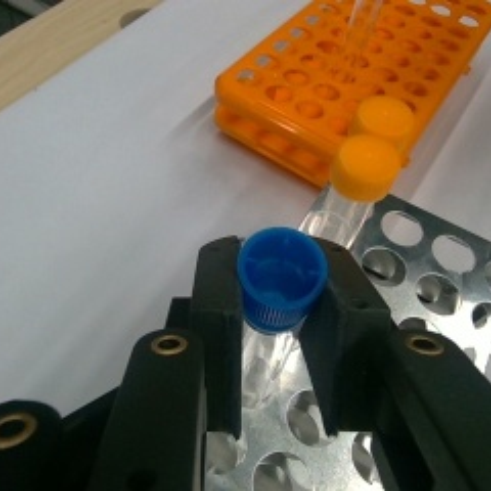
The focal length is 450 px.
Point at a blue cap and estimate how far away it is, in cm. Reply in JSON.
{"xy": [281, 258], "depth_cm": 9.5}
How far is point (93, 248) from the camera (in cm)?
26.1
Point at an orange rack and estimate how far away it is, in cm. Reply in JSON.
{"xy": [293, 88], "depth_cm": 28.0}
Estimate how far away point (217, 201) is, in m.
0.29
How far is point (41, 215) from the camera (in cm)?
27.0
